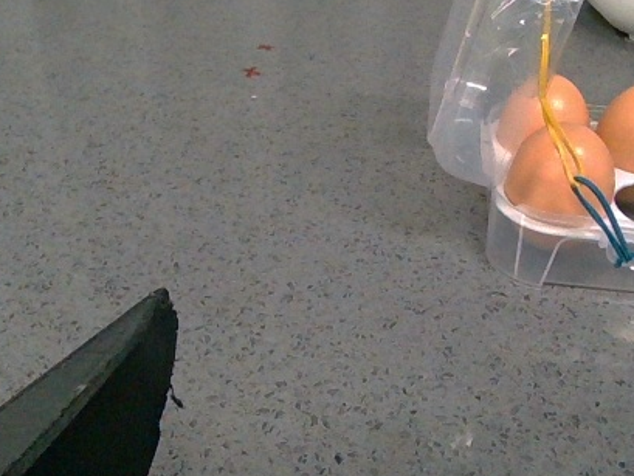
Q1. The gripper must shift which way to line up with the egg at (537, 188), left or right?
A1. Right.

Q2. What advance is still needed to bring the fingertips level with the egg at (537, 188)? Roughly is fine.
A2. Around 0.12 meters.

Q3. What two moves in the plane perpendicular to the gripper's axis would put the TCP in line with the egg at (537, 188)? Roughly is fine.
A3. 0.05 meters right, then 0.05 meters down.

